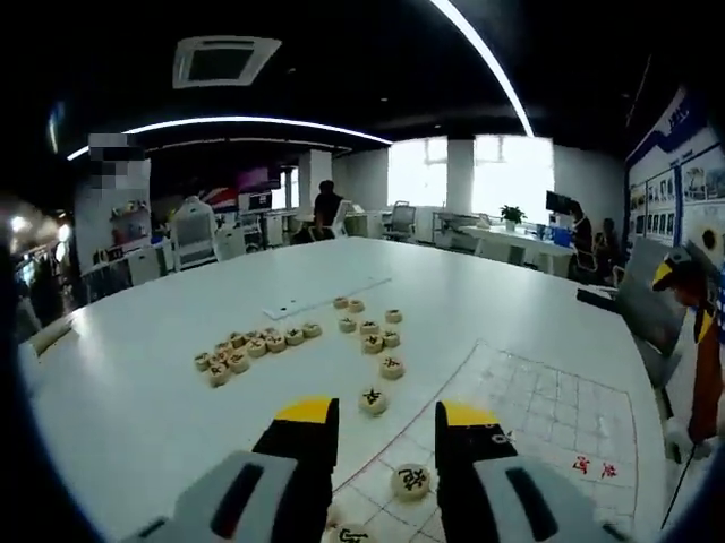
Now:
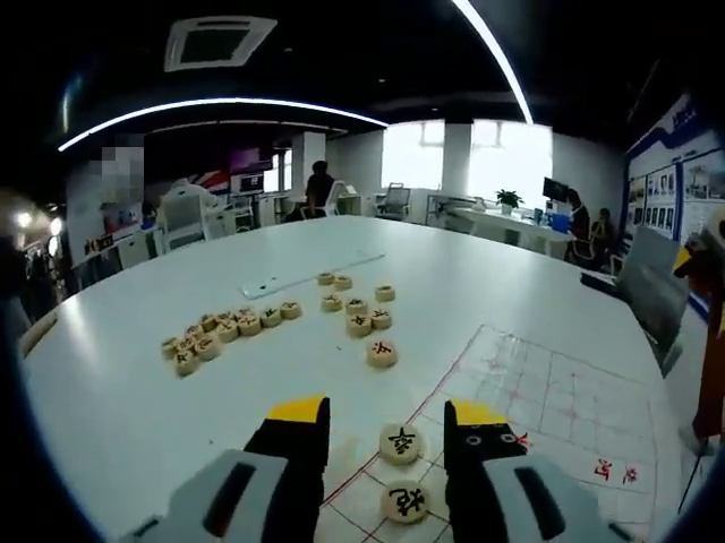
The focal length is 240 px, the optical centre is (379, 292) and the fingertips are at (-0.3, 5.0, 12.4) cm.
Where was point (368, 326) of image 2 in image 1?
[380, 344]
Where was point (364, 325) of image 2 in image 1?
[376, 344]
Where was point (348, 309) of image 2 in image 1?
[362, 330]
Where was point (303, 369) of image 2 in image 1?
[325, 380]
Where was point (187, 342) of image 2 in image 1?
[219, 356]
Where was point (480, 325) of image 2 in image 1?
[478, 341]
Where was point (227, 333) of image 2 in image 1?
[256, 349]
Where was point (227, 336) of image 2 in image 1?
[256, 352]
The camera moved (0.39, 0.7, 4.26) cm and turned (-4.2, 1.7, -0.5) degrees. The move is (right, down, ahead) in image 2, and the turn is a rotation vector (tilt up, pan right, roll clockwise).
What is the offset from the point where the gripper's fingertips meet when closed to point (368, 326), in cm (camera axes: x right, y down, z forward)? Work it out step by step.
Match in image 1: (380, 344)
Lens distortion: small
Without the rotation = (380, 344) rotated by (4.2, -1.7, 0.5) degrees = (373, 326)
Disparity in x = 373 - 368 = 5 px, too small to triangulate
Depth ~ 24.8 cm
Right of the camera = (x - centre x) * depth / focal length = (368 - 379) * 24.8 / 240 = -1.1 cm
Down from the camera = (y - centre y) * depth / focal length = (326 - 292) * 24.8 / 240 = 3.5 cm
Offset = (right, down, depth) - fingertips = (-1.1, 3.5, 24.8) - (-0.3, 5.0, 12.4) = (-0.8, -1.5, 12.4) cm
Between the fingers? no
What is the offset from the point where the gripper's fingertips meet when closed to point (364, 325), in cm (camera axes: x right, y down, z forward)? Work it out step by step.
Match in image 1: (376, 344)
Lens distortion: small
Without the rotation = (376, 344) rotated by (4.2, -1.7, 0.5) degrees = (369, 326)
Disparity in x = 369 - 364 = 5 px, too small to triangulate
Depth ~ 24.6 cm
Right of the camera = (x - centre x) * depth / focal length = (364 - 379) * 24.6 / 240 = -1.5 cm
Down from the camera = (y - centre y) * depth / focal length = (325 - 292) * 24.6 / 240 = 3.4 cm
Offset = (right, down, depth) - fingertips = (-1.5, 3.4, 24.6) - (-0.3, 5.0, 12.4) = (-1.2, -1.6, 12.2) cm
Between the fingers? no
